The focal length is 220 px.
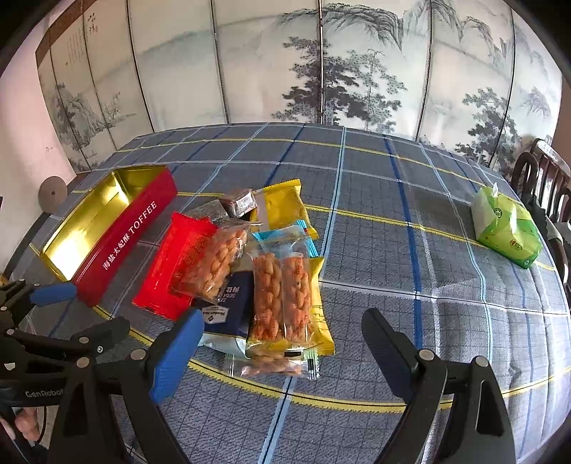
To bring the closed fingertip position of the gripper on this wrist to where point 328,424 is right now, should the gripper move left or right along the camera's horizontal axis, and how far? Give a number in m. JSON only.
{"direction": "right", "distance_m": 0.034}

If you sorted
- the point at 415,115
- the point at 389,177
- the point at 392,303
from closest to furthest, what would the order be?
the point at 392,303
the point at 389,177
the point at 415,115

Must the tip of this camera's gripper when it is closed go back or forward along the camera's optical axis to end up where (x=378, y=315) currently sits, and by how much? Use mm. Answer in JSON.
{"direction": "back", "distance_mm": 39}

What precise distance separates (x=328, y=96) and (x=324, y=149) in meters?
0.605

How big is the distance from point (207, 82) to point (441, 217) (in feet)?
3.696

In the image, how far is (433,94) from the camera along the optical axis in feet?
2.060

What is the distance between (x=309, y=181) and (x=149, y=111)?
122.3 cm

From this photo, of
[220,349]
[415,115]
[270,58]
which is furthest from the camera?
[415,115]

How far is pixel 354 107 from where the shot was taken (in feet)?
2.584

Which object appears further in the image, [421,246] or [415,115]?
[415,115]

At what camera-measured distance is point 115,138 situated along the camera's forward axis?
1.094 metres

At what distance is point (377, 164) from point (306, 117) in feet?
2.239

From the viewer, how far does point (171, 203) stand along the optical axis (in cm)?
30.6

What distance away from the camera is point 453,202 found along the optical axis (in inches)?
11.09

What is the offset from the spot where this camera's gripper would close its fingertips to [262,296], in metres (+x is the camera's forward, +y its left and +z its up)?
(0.034, 0.015, -0.001)

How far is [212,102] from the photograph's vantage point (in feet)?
2.987

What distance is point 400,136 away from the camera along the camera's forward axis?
0.849 meters

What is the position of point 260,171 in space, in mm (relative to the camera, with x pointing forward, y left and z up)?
(345, 34, 124)

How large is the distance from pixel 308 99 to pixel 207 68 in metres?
0.525

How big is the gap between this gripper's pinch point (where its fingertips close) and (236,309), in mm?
51

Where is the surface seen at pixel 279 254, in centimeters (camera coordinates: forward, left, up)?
(18.5, 0.2, -0.6)

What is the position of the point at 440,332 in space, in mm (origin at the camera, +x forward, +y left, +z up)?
(155, -150, -81)

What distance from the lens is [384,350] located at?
0.077 m

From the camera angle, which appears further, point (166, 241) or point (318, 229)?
point (318, 229)

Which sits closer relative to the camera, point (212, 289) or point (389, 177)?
point (212, 289)

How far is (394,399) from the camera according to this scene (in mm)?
126

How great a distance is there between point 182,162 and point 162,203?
0.156 m
